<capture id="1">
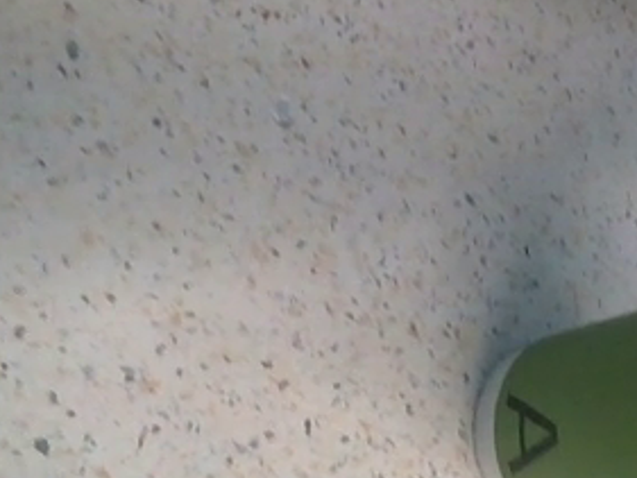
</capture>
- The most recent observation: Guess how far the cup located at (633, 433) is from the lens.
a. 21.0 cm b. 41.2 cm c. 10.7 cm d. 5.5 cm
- a
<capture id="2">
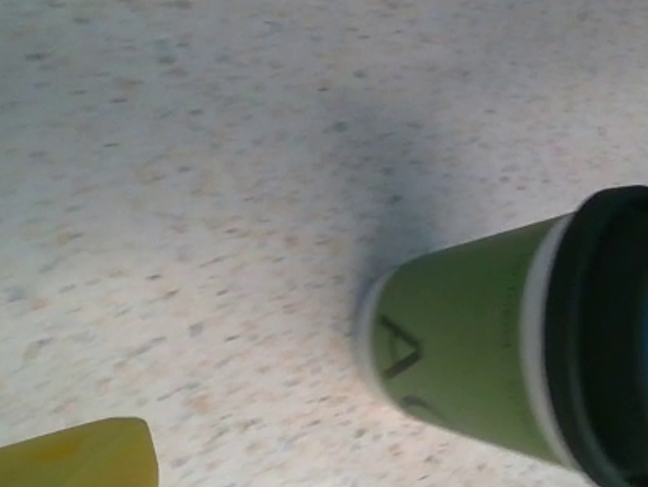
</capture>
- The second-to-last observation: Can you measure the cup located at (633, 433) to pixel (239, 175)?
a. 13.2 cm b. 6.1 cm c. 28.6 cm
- a
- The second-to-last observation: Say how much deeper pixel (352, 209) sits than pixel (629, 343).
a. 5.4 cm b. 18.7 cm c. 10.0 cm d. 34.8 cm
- a
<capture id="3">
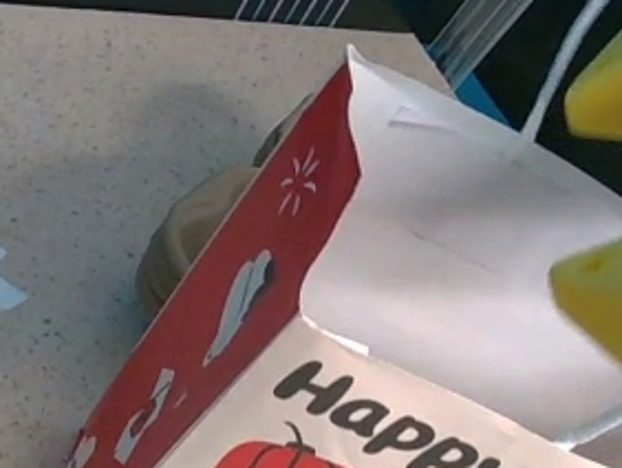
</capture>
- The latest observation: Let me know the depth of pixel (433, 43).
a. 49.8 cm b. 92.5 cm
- b
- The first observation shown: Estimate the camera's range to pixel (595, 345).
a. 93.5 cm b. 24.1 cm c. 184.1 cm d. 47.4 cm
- b
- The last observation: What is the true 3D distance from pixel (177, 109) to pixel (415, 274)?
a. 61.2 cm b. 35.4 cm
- b
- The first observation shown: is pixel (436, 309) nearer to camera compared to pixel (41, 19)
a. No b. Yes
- a
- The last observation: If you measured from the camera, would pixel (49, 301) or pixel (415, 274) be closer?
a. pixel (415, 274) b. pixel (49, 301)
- a
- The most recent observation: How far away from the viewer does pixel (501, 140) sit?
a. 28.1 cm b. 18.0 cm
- a
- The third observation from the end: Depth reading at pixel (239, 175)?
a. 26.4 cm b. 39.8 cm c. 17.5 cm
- a
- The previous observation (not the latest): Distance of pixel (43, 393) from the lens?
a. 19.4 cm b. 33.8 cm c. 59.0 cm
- a
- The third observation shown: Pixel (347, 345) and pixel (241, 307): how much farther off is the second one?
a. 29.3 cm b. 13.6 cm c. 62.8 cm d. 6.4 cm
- d
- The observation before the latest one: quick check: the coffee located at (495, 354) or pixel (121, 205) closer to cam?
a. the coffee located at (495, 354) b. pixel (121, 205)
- a
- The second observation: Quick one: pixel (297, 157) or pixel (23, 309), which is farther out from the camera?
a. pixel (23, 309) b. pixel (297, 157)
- b
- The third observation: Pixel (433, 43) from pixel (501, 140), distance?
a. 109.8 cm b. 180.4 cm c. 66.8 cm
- c
